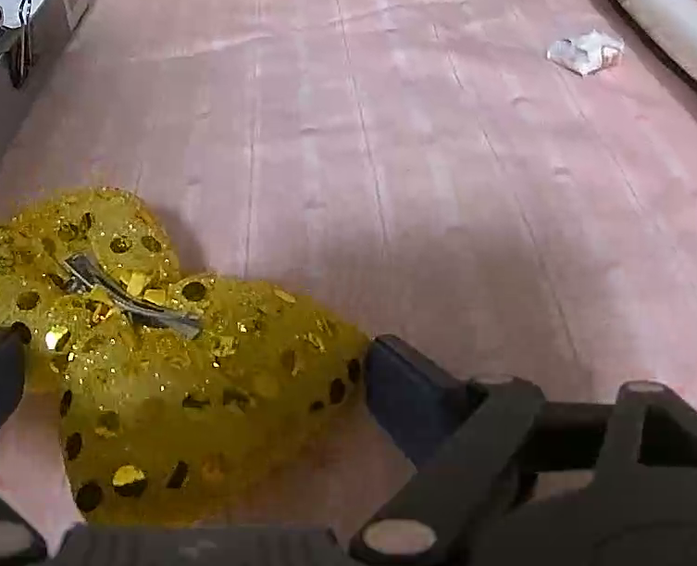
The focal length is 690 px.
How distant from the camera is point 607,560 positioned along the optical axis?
5.9 centimetres

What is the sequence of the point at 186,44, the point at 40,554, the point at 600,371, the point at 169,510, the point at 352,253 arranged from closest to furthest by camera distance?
the point at 40,554 < the point at 169,510 < the point at 600,371 < the point at 352,253 < the point at 186,44

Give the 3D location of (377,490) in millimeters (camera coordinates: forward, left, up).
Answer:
(151, -8, -47)

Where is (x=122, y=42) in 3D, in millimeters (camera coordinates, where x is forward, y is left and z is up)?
(344, 121, 130)

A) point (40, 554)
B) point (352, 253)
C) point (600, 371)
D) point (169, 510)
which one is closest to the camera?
point (40, 554)

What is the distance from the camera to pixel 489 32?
11.99 inches

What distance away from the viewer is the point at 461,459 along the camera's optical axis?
0.079 m

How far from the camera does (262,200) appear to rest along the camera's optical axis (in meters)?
0.233

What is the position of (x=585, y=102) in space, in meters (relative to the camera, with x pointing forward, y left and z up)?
(0.255, -0.095, 0.066)

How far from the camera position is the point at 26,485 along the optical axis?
0.155 metres

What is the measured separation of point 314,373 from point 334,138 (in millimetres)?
140

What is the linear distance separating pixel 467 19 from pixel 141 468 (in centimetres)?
27.1

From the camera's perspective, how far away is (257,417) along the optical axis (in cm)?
12.6

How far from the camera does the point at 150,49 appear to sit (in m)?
0.334

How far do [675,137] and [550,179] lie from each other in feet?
0.190

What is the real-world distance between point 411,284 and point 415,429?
0.085 m

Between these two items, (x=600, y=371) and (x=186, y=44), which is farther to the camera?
(x=186, y=44)

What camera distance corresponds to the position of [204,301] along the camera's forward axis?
0.140 m

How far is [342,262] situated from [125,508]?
110 mm

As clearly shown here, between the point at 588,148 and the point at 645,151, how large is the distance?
0.072ft

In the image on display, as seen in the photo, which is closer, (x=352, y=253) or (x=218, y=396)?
(x=218, y=396)

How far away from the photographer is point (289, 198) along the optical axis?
232mm

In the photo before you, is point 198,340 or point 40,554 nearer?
point 40,554
